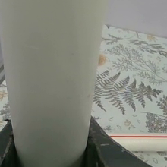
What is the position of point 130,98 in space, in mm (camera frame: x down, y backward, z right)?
(24, -499, 76)

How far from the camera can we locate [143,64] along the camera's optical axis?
564 millimetres

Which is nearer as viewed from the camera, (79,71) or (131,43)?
(79,71)

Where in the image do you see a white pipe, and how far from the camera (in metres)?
(53, 13), 0.065 metres

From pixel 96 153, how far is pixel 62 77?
35 mm

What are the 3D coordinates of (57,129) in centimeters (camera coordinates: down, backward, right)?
(1.4, -8.9, -0.8)

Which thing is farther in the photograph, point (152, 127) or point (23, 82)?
point (152, 127)

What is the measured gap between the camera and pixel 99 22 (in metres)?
0.07

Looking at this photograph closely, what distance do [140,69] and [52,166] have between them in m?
0.47

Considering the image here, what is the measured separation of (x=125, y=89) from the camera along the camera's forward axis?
0.52 metres

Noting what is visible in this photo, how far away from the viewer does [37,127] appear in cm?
8.9

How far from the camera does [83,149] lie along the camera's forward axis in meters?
0.10

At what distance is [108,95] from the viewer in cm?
50.2

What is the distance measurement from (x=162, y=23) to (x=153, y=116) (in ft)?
0.75

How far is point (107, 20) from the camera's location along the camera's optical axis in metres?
0.65

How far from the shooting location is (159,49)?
0.60 meters
